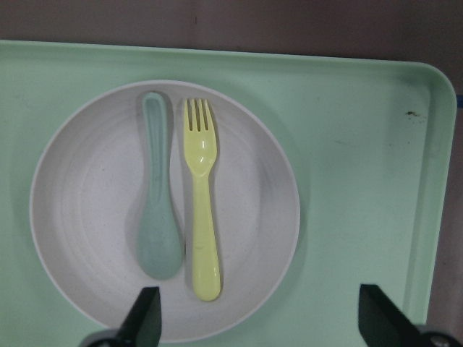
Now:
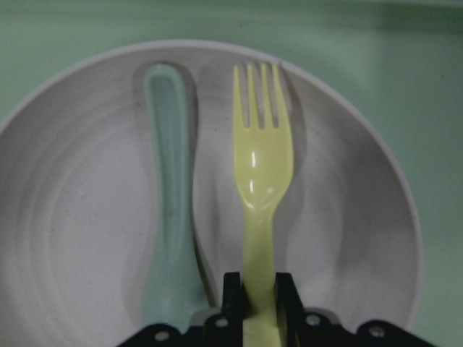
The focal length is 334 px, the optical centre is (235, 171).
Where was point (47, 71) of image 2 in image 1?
[85, 95]
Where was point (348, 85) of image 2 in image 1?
[262, 105]
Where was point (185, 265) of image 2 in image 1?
[164, 212]
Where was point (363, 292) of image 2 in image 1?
[273, 230]
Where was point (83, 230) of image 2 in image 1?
[102, 191]
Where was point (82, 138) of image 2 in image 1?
[105, 134]
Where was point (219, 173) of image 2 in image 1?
[186, 156]
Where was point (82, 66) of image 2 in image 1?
[108, 93]
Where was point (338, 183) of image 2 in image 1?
[256, 163]
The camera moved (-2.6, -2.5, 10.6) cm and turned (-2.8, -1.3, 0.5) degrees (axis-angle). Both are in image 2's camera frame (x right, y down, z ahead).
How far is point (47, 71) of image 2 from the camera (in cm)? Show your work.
Match in image 1: (85, 95)
Lens distortion: small
With the camera's turn undone = (85, 95) rotated by (2.8, 1.3, -0.5) degrees = (92, 80)
Disparity in x = 92 - 47 = 45 px
Pixels from centre = 92 - 235 = -143 px
Depth = (focal length * move right - pixels from centre * move ahead) / disparity = (334 * (-2.6) - (-143) * 10.6) / 45 = (-868.4 - (-1515.8)) / 45 = 647.4 / 45 = 14.4 cm
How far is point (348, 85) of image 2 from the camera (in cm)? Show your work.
Match in image 1: (262, 105)
Lens distortion: small
With the camera's turn undone = (262, 105) rotated by (2.8, 1.3, -0.5) degrees = (269, 87)
Disparity in x = 269 - 348 = -79 px
Pixels from centre = 269 - 235 = 34 px
Depth = (focal length * move right - pixels from centre * move ahead) / disparity = (334 * (-2.6) - 34 * 10.6) / (-79) = (-868.4 - 360.4) / (-79) = -1228.8 / (-79) = 15.6 cm
